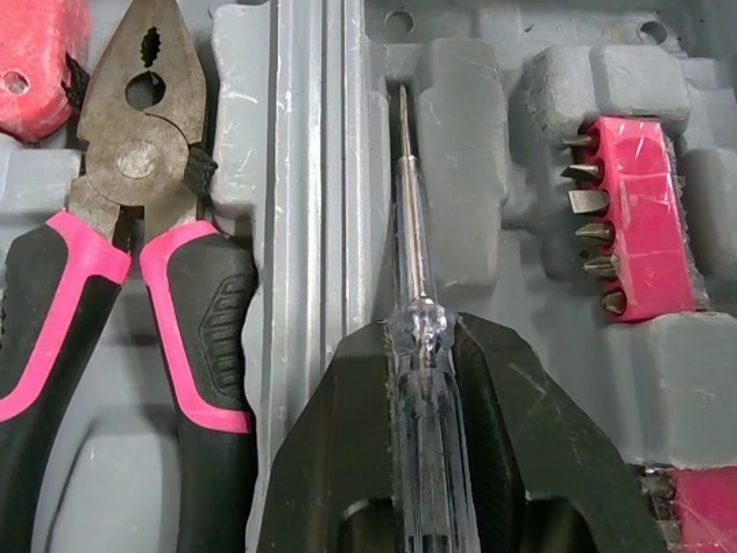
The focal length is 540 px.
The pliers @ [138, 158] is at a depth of 0.111 m.
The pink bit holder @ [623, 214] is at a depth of 0.112 m.
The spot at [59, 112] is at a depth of 0.121 m.
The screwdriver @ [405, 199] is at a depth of 0.112 m.
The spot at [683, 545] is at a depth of 0.098 m.
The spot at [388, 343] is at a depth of 0.091 m.
